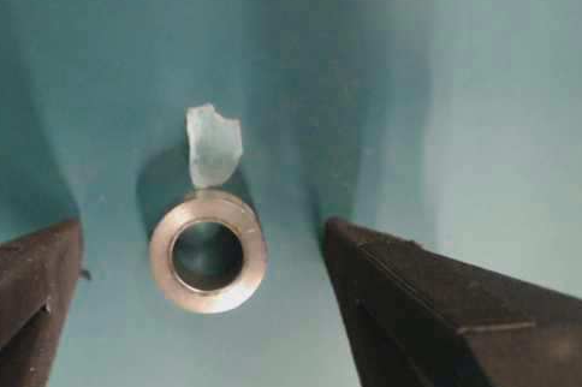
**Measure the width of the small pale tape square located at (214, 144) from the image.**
roughly 12 mm

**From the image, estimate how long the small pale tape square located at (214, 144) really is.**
roughly 18 mm

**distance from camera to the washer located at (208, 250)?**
roughly 173 mm

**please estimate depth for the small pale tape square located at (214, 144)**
roughly 168 mm

